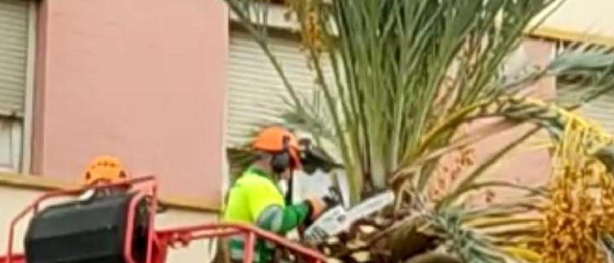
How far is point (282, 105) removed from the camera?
64.7 feet

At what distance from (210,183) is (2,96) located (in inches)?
58.6

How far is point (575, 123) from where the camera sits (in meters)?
15.7

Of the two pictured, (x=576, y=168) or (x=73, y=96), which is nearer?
(x=576, y=168)

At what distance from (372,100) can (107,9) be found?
3624mm

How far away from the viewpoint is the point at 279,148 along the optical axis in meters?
16.6

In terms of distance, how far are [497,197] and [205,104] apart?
3405 millimetres

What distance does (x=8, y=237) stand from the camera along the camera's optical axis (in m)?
17.9

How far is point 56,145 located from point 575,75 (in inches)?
153

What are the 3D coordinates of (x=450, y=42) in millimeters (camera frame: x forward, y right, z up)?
(16545, 783, 485)

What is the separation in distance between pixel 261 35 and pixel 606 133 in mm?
2208

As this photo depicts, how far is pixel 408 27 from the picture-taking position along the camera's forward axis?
1655 centimetres

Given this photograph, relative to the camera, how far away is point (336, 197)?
16.6 meters

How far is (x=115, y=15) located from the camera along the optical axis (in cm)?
1983

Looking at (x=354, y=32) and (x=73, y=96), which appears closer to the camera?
(x=354, y=32)

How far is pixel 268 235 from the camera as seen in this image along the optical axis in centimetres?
1513

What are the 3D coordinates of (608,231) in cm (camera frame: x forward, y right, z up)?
(1511, 150, -50)

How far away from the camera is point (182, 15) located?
66.0ft

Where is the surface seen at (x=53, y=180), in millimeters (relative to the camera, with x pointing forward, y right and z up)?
(19315, -1620, -311)

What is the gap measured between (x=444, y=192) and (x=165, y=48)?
3959 millimetres
